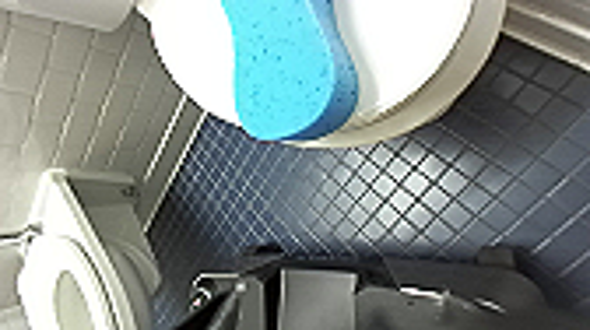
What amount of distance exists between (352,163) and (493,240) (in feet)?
1.13

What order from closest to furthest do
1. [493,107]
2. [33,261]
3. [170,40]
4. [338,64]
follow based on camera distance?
[338,64], [170,40], [493,107], [33,261]

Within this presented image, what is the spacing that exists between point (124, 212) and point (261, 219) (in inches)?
21.18

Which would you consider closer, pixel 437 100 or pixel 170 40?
pixel 437 100

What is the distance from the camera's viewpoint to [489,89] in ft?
2.03

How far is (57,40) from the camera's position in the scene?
716mm

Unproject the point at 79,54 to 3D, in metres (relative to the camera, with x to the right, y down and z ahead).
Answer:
(-0.521, -0.285, 0.765)

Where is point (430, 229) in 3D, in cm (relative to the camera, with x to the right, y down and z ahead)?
(32.3, 14.0, 68.9)

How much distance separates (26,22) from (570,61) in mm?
1084

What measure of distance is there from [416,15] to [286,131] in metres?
0.16

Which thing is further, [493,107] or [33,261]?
[33,261]

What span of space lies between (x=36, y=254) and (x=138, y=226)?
1.011ft

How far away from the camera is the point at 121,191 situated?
109.9 cm

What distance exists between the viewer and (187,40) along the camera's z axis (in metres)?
0.47

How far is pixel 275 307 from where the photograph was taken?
63.7 cm

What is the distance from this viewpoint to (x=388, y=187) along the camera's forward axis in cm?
74.6

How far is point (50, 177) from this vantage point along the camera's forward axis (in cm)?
89.5

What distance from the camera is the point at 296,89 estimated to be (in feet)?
0.92

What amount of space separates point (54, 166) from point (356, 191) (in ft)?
2.89

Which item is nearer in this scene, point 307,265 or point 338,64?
point 338,64

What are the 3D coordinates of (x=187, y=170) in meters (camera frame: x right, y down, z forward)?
(-0.391, 0.010, 1.215)

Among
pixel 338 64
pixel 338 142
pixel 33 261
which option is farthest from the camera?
pixel 33 261

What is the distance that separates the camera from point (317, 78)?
268mm
